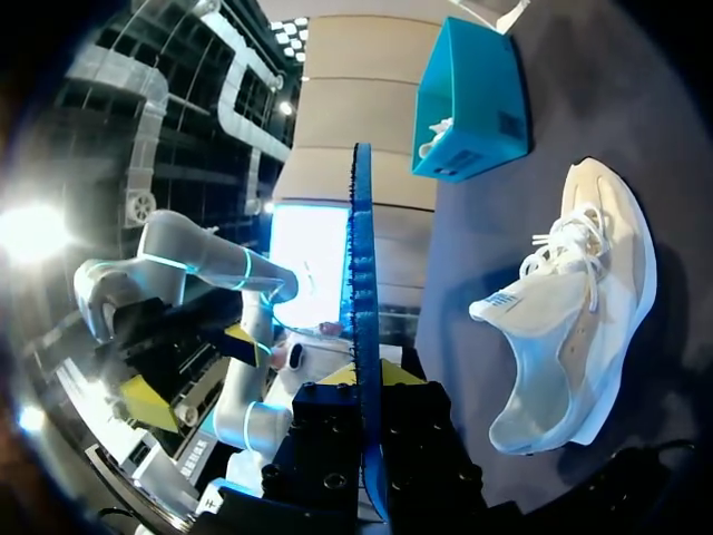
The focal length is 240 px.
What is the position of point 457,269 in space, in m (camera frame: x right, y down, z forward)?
(0.229, -0.014, 0.604)

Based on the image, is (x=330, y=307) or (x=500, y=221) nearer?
(x=500, y=221)

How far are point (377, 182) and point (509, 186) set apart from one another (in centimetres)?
173.2

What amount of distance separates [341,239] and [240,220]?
16.963ft

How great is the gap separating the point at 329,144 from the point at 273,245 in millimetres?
1137

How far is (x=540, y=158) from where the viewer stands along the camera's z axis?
0.838ft

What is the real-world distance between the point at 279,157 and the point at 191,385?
6872 millimetres

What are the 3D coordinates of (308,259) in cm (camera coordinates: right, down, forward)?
(-52.6, -12.4, 187.4)

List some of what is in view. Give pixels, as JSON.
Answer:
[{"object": "shoe", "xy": [579, 323]}, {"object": "black insole", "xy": [362, 256]}]

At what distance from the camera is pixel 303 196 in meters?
1.867

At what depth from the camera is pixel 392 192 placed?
1932 millimetres

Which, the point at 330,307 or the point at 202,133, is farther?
the point at 202,133

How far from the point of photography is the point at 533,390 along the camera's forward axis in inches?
6.72

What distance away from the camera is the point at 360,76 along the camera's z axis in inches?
69.26

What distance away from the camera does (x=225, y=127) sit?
381.8 cm

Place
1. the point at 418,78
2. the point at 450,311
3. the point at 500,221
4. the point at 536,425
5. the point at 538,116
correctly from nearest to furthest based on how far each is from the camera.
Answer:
the point at 536,425 < the point at 538,116 < the point at 500,221 < the point at 450,311 < the point at 418,78

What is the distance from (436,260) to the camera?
81.6cm

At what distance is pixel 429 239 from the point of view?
2014 mm
